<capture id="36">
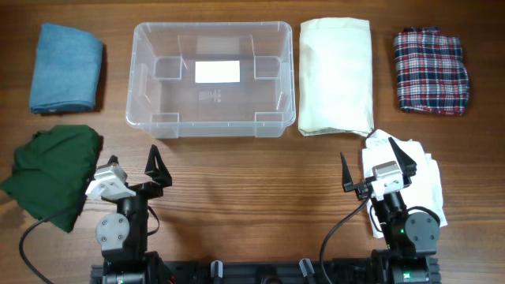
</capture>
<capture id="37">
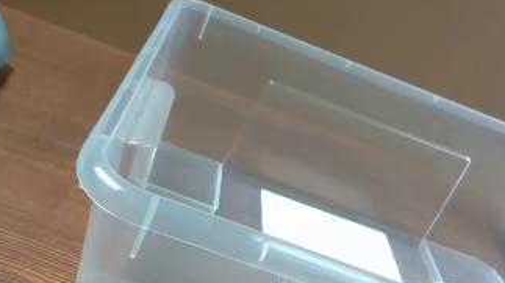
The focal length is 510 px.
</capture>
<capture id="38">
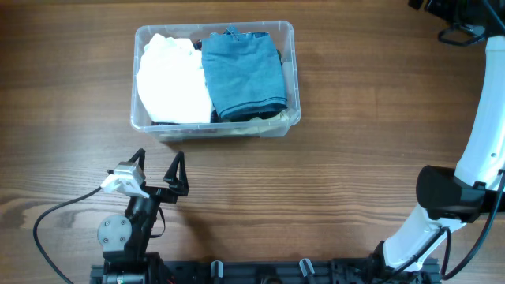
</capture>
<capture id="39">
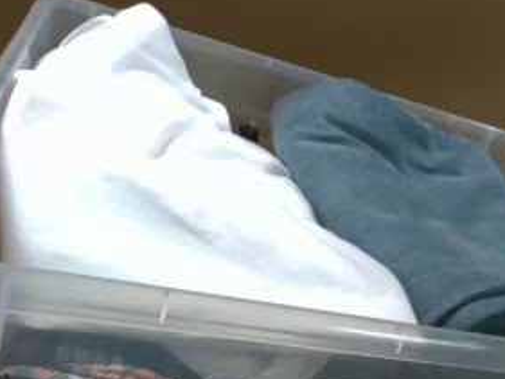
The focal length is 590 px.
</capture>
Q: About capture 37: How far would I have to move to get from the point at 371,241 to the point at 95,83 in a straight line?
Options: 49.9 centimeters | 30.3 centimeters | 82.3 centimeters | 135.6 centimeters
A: 30.3 centimeters
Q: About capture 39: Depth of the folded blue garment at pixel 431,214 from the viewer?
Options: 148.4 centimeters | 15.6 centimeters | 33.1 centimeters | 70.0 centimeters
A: 33.1 centimeters
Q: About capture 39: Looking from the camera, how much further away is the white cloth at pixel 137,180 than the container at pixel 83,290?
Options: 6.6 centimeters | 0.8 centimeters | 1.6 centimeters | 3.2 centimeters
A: 6.6 centimeters
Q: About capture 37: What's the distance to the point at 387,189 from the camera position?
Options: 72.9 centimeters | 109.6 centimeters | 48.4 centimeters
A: 48.4 centimeters
